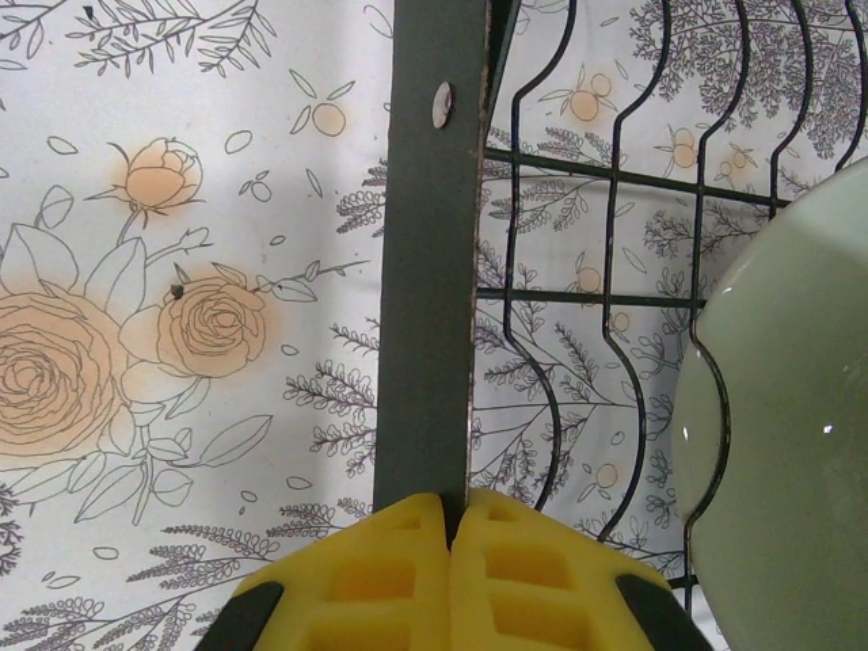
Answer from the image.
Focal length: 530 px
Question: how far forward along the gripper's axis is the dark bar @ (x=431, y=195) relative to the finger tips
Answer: approximately 3.6 cm

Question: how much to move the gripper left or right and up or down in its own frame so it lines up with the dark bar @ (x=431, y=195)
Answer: 0.3 cm to the left, 4.9 cm up

